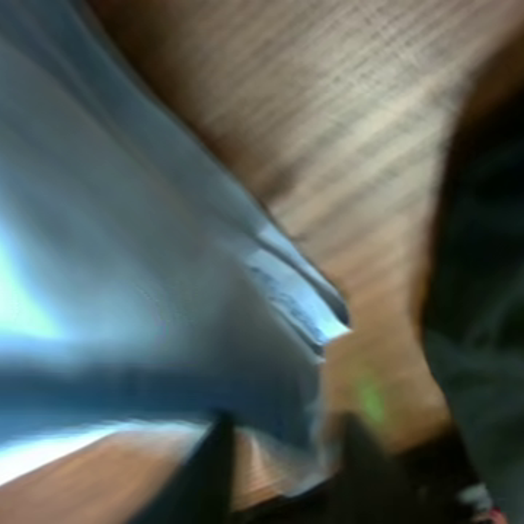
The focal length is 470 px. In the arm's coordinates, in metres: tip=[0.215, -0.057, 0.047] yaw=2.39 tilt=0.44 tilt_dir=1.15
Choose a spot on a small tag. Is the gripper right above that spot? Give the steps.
Small tag: pixel (288, 291)
Spot straight below the gripper: (259, 244)
Error right in the image: about 0.008 m
Error up in the image: about -0.021 m
Image right, in the arm's axes = (cos(yaw), sin(yaw)) = (cos(2.39), sin(2.39)) = (-0.731, 0.683)
Image up, in the arm's axes = (-sin(yaw), cos(yaw)) = (-0.683, -0.731)
Move = error right * image right + error up * image up = 0.008 * (-0.731, 0.683) + (-0.021) * (-0.683, -0.731) = (0.008, 0.021) m
Target = tip + move = (0.215, -0.057) + (0.008, 0.021) = (0.223, -0.036) m
Length of the move = sqrt(0.008^2 + 0.021^2) = 0.022 m
Lined up (within 0.02 m)? 0.022 >= 0.02, so no
